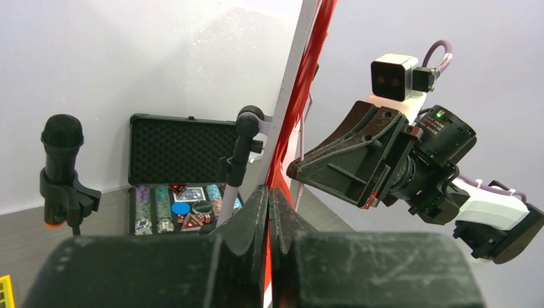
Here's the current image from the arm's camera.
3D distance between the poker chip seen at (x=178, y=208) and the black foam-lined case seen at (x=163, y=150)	184 millimetres
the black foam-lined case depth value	837 millimetres
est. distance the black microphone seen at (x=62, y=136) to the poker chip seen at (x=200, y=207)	468 millimetres
